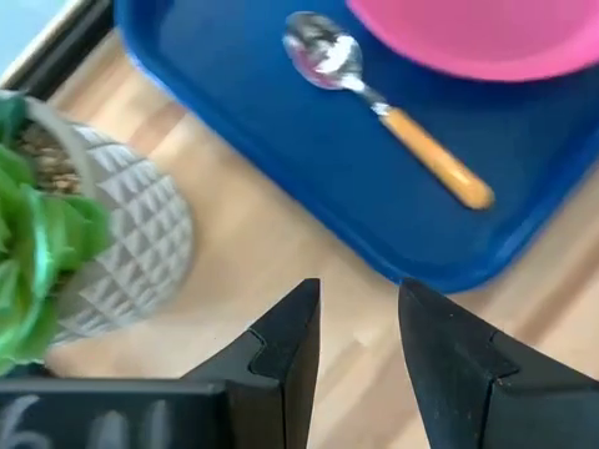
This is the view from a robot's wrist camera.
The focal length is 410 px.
(1) Where should a robot be, left or right of the handle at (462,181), to pull it away from the side edge of the picture it's nearest?
Options: left | right
Solution: left
(2) Of two statements, 'the handle is left of the centre' and 'the handle is right of the centre', which is true, the second or the first?
Options: the second | the first
Solution: the second
